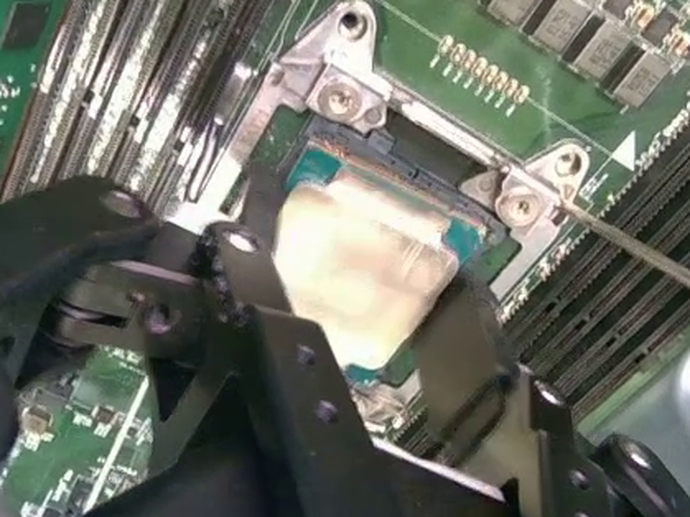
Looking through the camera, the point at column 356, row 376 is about 16.9 cm away.
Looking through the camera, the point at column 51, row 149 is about 14.0 cm away.
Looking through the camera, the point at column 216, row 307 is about 10.0 cm away.
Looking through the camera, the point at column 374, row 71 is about 13.5 cm away.
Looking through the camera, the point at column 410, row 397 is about 17.8 cm away.
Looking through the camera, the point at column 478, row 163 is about 14.5 cm away.
